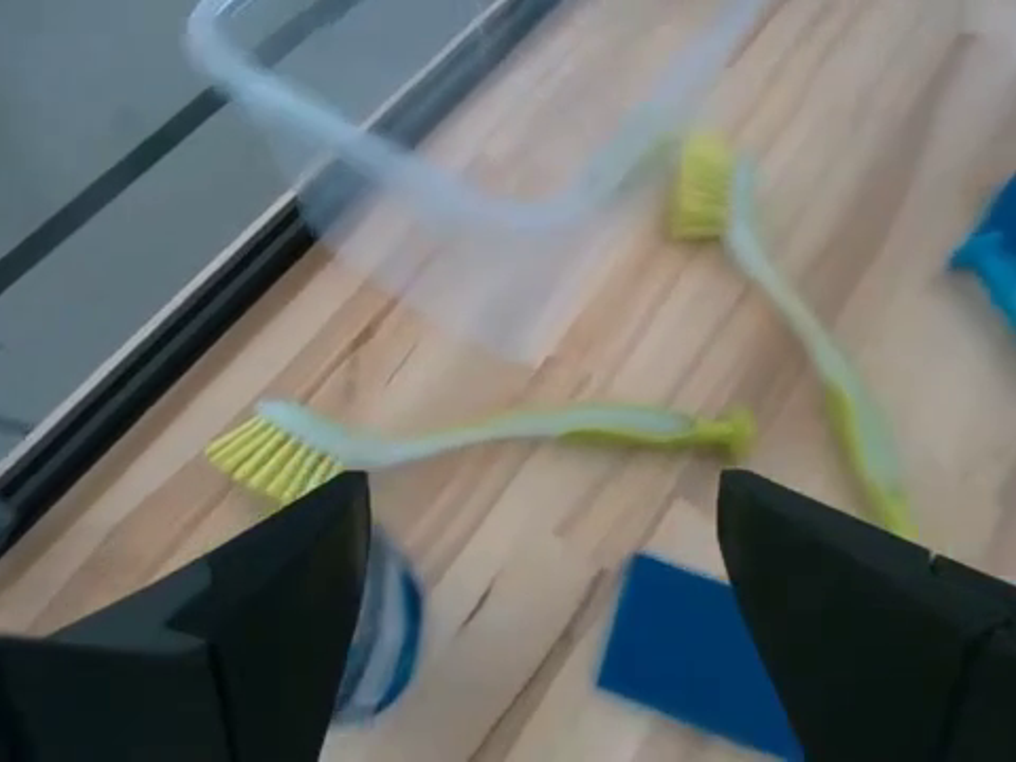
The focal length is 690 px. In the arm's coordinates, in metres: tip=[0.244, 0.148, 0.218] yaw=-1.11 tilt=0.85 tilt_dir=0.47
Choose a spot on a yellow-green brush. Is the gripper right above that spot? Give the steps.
Yellow-green brush: pixel (293, 447)
Where the gripper would land: (521, 672)
Gap right in the image ≈ -0.106 m
Gap up in the image ≈ 0.095 m
Image right, in the arm's axes = (cos(yaw), sin(yaw)) = (cos(-1.11), sin(-1.11)) = (0.445, -0.896)
Image up, in the arm's axes = (-sin(yaw), cos(yaw)) = (0.896, 0.445)
Move = gap right · image right + gap up · image up = -0.106 · (0.445, -0.896) + 0.095 · (0.896, 0.445) = (0.038, 0.137) m
New position = tip + move = (0.244, 0.148) + (0.038, 0.137) = (0.282, 0.285) m
Length of the move = √(0.038² + 0.137²) = 0.142 m
Lined up (within 0.02 m)? 0.142 ≥ 0.02, so no
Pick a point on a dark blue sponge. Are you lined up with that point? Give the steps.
Dark blue sponge: pixel (682, 665)
Where the gripper would land: (521, 672)
Gap right in the image ≈ 0.071 m
Gap up in the image ≈ 0.001 m
Image right, in the arm's axes = (cos(yaw), sin(yaw)) = (cos(-1.11), sin(-1.11)) = (0.445, -0.896)
Image up, in the arm's axes = (-sin(yaw), cos(yaw)) = (0.896, 0.445)
Move = gap right · image right + gap up · image up = 0.071 · (0.445, -0.896) + 0.001 · (0.896, 0.445) = (0.032, -0.063) m
New position = tip + move = (0.244, 0.148) + (0.032, -0.063) = (0.276, 0.085) m
Length of the move = √(0.032² + (-0.063)²) = 0.071 m
Lined up (within 0.02 m)? 0.071 ≥ 0.02, so no
